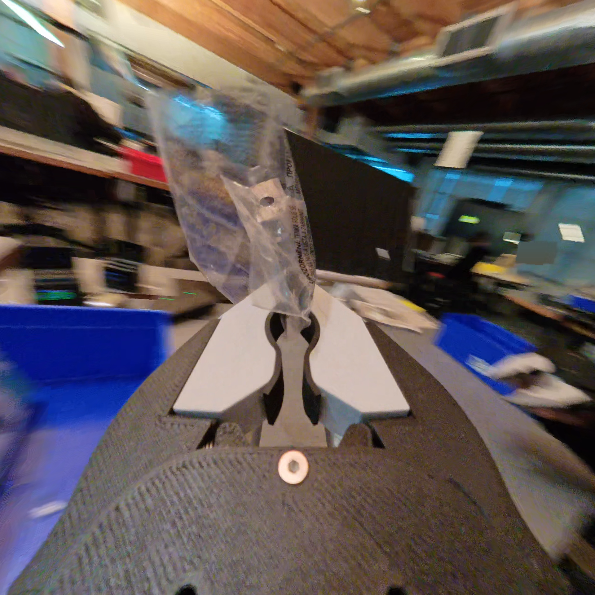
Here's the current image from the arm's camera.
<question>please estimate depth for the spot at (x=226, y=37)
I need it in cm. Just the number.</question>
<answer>496.6</answer>
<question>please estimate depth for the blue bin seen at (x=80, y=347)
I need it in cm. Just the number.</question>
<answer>31.1</answer>
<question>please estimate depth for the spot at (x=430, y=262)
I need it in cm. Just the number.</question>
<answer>264.0</answer>
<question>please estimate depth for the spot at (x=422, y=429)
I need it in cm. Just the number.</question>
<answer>6.1</answer>
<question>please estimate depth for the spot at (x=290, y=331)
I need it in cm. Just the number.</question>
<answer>57.4</answer>
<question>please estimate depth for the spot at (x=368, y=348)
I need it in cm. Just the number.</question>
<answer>8.4</answer>
